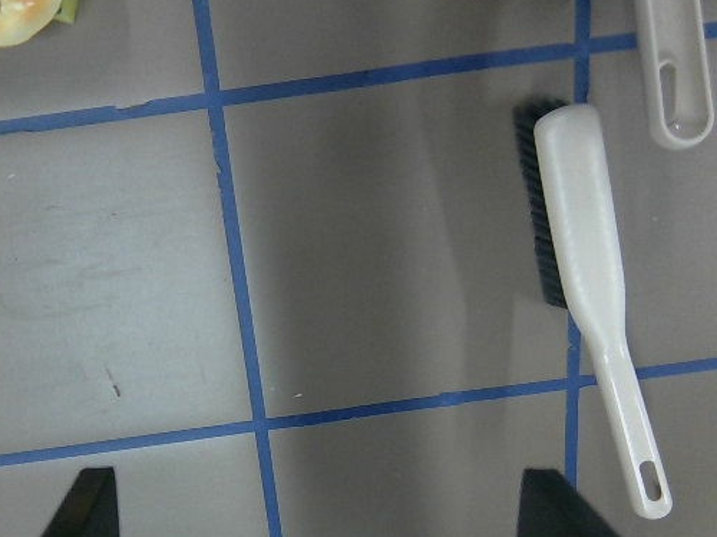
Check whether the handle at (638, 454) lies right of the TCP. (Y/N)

Y

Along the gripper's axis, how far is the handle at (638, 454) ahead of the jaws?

26.7 centimetres

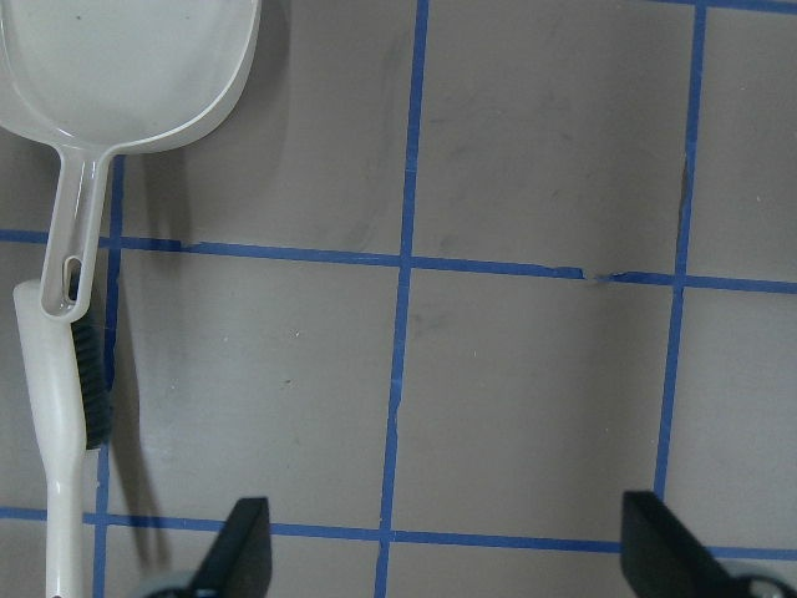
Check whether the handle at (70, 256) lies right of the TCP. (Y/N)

N

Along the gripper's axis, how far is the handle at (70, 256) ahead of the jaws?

25.3 centimetres

